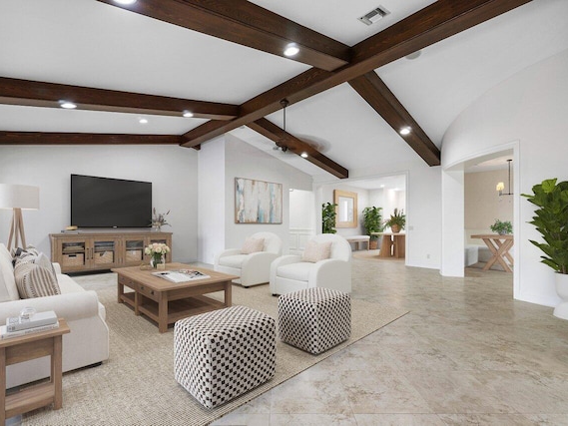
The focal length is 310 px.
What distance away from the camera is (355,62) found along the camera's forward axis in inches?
137

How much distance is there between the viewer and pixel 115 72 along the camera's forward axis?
3562 mm

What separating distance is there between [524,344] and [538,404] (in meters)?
1.02

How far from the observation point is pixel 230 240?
7.05 m

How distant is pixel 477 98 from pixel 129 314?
18.3ft

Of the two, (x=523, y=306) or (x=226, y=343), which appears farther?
(x=523, y=306)

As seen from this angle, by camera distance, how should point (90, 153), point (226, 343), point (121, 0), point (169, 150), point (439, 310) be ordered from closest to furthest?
point (226, 343) → point (121, 0) → point (439, 310) → point (90, 153) → point (169, 150)

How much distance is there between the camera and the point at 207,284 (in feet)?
10.5

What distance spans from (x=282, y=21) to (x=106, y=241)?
5125mm

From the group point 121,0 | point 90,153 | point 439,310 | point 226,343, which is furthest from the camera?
point 90,153

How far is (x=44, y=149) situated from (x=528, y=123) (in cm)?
769

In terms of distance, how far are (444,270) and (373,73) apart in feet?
12.8

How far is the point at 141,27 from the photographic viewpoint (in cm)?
276

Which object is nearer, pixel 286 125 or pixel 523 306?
pixel 523 306

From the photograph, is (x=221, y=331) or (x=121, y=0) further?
(x=121, y=0)

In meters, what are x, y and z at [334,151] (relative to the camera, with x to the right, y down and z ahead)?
(1.21, -1.47, 7.39)

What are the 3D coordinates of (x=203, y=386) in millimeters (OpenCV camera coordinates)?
(-459, 985, 1761)

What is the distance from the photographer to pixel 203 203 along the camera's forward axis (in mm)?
7620

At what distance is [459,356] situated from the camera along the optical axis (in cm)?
242

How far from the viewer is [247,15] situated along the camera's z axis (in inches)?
102

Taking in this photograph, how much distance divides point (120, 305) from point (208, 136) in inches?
153

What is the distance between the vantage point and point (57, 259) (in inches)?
212

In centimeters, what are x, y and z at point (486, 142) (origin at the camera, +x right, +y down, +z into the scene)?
(297, -104, 454)
